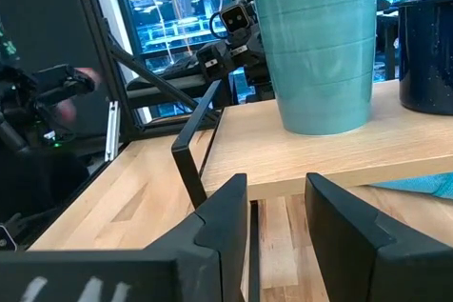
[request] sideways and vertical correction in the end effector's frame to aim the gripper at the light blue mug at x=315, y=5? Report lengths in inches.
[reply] 1.3 in to the right / 2.5 in up
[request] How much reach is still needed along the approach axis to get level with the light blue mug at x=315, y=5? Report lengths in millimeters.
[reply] 126 mm
